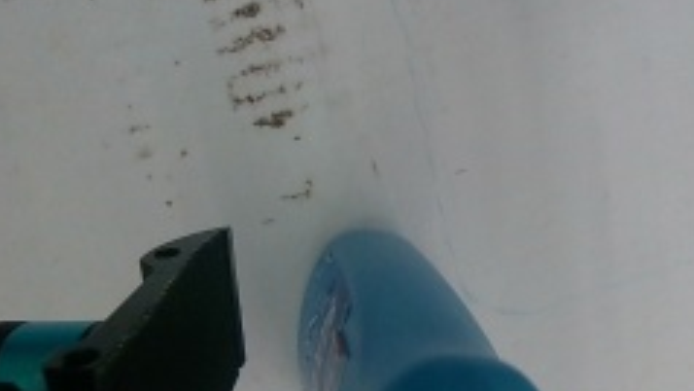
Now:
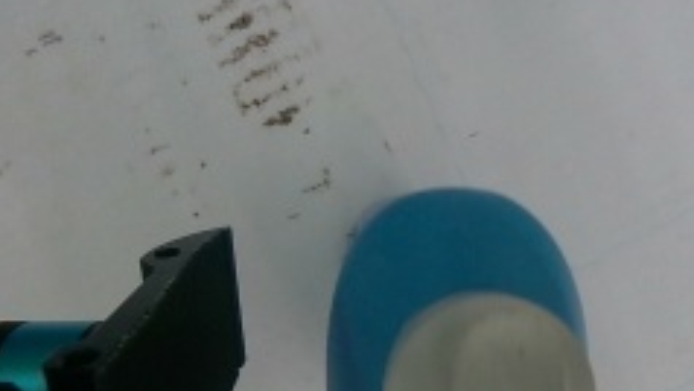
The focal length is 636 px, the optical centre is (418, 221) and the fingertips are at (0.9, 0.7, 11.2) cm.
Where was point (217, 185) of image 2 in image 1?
[195, 176]
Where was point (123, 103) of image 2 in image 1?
[106, 72]
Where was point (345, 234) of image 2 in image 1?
[318, 247]
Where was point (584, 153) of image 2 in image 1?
[561, 206]
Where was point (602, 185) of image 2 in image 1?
[571, 239]
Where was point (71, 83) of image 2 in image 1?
[51, 39]
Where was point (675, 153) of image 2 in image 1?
[643, 220]
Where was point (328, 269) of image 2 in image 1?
[297, 277]
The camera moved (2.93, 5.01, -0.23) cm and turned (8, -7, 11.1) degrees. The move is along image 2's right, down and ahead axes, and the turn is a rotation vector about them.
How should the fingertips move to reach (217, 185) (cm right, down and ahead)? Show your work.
Same point in image 1: (195, 176)
Lens distortion: small
With the camera's turn undone = (195, 176) rotated by (-8, 7, -11.1) degrees = (282, 300)
Disparity in y = 300 - 185 = 115 px
Pixels from centre = 300 - 221 = 79 px
Depth = (focal length * move down - pixels from centre * move ahead) / disparity = (636 * 5.01 - 79 * (-0.23)) / 115 = (3186.36 - (-18.17)) / 115 = 3204.53 / 115 = 27.9 cm
Right of the camera = (x - centre x) * depth / focal length = (217 - 418) * 27.9 / 636 = -8.8 cm
Down from the camera = (y - centre y) * depth / focal length = (185 - 221) * 27.9 / 636 = -1.6 cm
Offset = (right, down, depth) - fingertips = (-8.8, -1.6, 27.9) - (0.9, 0.7, 11.2) = (-9.7, -2.3, 16.7) cm
If I closed now, would that point be between the fingertips? no
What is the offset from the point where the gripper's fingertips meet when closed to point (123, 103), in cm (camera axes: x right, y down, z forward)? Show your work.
Same point in image 1: (106, 72)
Lens distortion: small
With the camera's turn undone = (106, 72) rotated by (-8, 7, -11.1) degrees = (188, 219)
Disparity in y = 219 - 103 = 116 px
Pixels from centre = 219 - 221 = -2 px
Depth = (focal length * move down - pixels from centre * move ahead) / disparity = (636 * 5.01 - (-2) * (-0.23)) / 116 = (3186.36 - 0.46) / 116 = 3185.9 / 116 = 27.5 cm
Right of the camera = (x - centre x) * depth / focal length = (123 - 418) * 27.5 / 636 = -12.8 cm
Down from the camera = (y - centre y) * depth / focal length = (103 - 221) * 27.5 / 636 = -5.1 cm
Offset = (right, down, depth) - fingertips = (-12.8, -5.1, 27.5) - (0.9, 0.7, 11.2) = (-13.7, -5.8, 16.3) cm
If I closed now, would that point be between the fingertips? no
